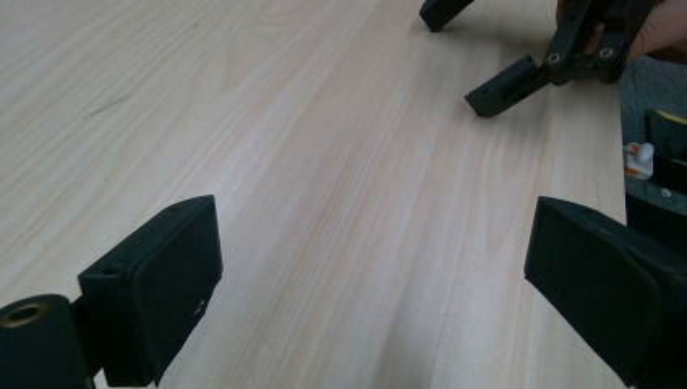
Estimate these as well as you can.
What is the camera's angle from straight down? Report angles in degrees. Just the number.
33
